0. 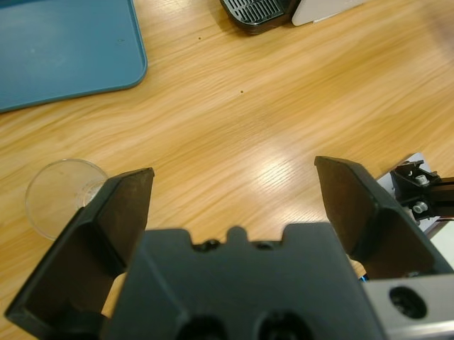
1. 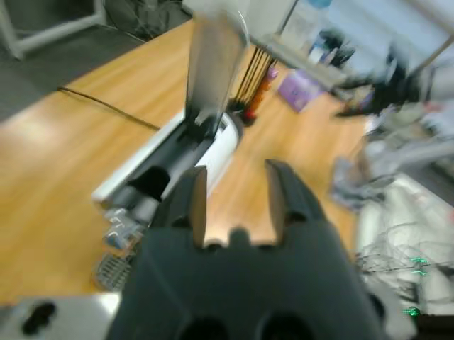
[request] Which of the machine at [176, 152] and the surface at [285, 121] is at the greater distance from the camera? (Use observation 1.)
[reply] the surface at [285, 121]
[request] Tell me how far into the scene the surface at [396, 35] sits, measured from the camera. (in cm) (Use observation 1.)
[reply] 186.2 cm
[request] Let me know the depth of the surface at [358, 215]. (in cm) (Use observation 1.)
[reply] 59.6 cm
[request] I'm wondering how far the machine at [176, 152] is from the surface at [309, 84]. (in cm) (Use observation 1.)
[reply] 61.8 cm
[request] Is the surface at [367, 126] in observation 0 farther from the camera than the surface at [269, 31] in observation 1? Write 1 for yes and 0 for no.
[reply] 0
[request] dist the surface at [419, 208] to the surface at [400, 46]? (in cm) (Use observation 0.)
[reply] 29.6 cm
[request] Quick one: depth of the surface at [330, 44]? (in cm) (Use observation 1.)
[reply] 192.3 cm
